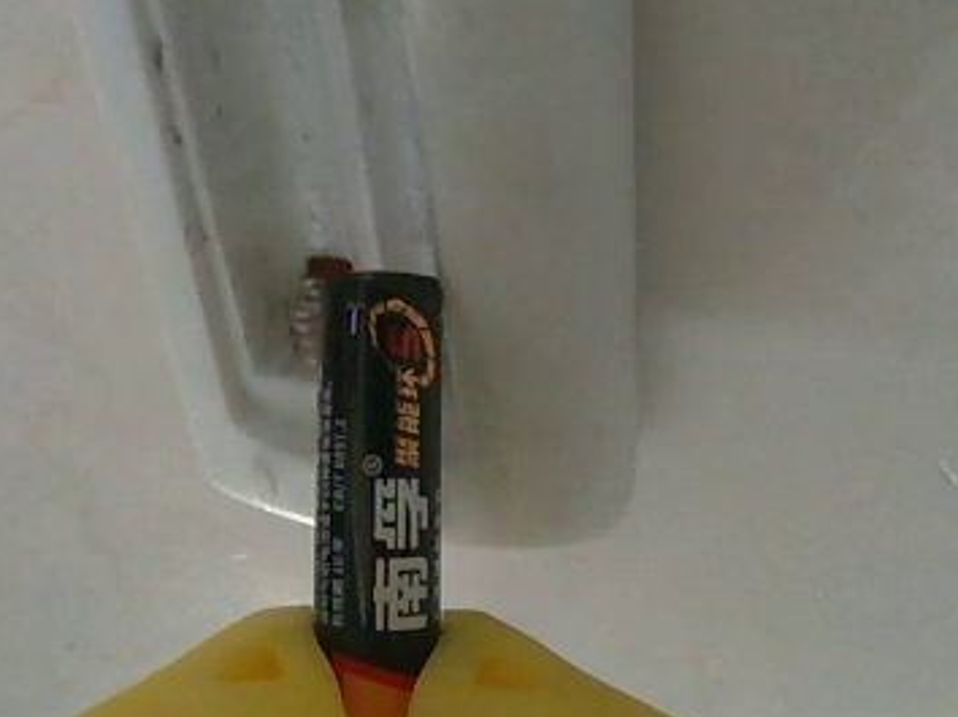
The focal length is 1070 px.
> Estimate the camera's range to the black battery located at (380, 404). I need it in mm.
~83 millimetres
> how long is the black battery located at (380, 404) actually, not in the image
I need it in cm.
~3.1 centimetres
